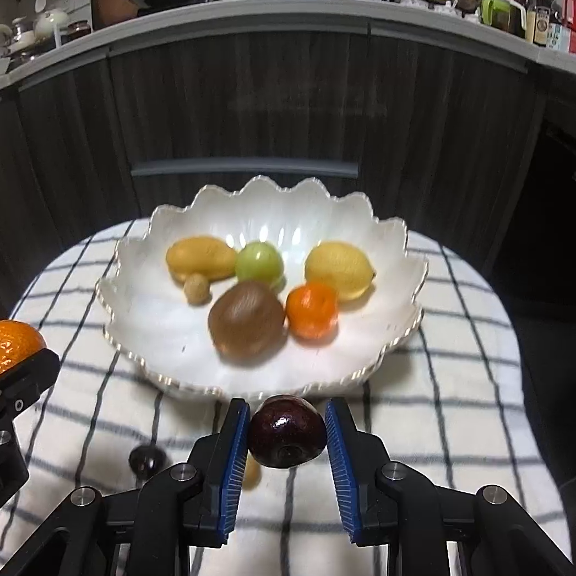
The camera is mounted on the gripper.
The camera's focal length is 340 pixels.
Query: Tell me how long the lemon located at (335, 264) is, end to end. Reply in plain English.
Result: The true length of the lemon located at (335, 264), not its pixel size, is 6.2 cm.
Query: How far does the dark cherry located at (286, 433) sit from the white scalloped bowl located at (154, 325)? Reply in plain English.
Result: The Euclidean distance from the white scalloped bowl located at (154, 325) to the dark cherry located at (286, 433) measures 22.9 cm.
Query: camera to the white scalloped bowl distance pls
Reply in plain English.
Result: Seen from the camera, the white scalloped bowl lies at a depth of 30.1 cm.
